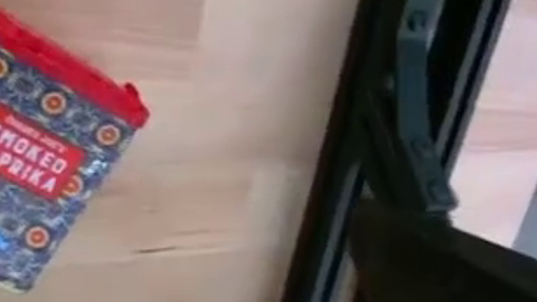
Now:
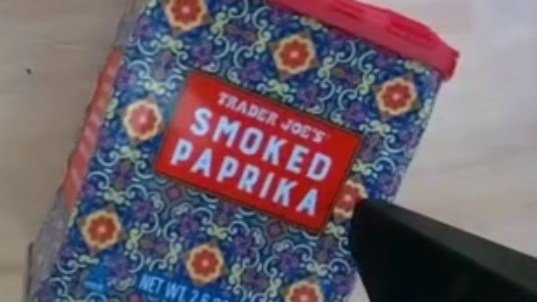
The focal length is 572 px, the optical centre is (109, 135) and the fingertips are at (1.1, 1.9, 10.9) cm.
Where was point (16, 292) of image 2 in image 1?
out of view
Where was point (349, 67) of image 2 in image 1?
[84, 115]
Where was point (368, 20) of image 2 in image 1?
[99, 92]
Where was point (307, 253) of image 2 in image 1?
[43, 212]
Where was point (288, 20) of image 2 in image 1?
[54, 84]
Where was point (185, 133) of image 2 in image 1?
out of view
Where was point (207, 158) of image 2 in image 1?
out of view
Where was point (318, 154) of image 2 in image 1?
[59, 158]
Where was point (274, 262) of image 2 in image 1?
[23, 215]
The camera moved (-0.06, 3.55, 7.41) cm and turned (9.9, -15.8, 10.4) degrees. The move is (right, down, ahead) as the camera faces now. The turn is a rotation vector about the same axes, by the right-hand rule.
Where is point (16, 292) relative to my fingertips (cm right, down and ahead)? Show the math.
In image 1: out of view, so can't triangulate
Depth by eye ≈ 15.5 cm
Right of the camera = (x − centre x) × depth / focal length = (16 − 109) × 15.5 / 572 = -2.5 cm
Down from the camera = (y − centre y) × depth / focal length = (292 − 135) × 15.5 / 572 = 4.3 cm
From the fingertips = (right, down, depth) − fingertips = (-2.5, 4.3, 15.5) − (1.1, 1.9, 10.9) = (-3.6, 2.4, 4.6) cm
Between the fingers? no
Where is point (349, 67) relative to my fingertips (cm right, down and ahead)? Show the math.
In image 1: (84, 115)
Lens distortion: small
With the camera's turn undone = (84, 115) rotated by (-9.9, 15.8, -10.4) degrees = (250, 205)
Parallax in y = 205 − 67 = 138 px
Pixels from centre = 205 − 135 = 70 px
Depth = (focal length × move down − pixels from centre × move ahead) / parallax = (572 × 3.55 − 70 × 7.41) / 138 = (2030.6 − 518.7) / 138 = 1511.9 / 138 = 11.0 cm
Right of the camera = (x − centre x) × depth / focal length = (349 − 109) × 11.0 / 572 = 4.6 cm
Down from the camera = (y − centre y) × depth / focal length = (67 − 135) × 11.0 / 572 = -1.3 cm
From the fingertips = (right, down, depth) − fingertips = (4.6, -1.3, 11.0) − (1.1, 1.9, 10.9) = (3.5, -3.2, 0.1) cm
Between the fingers? no
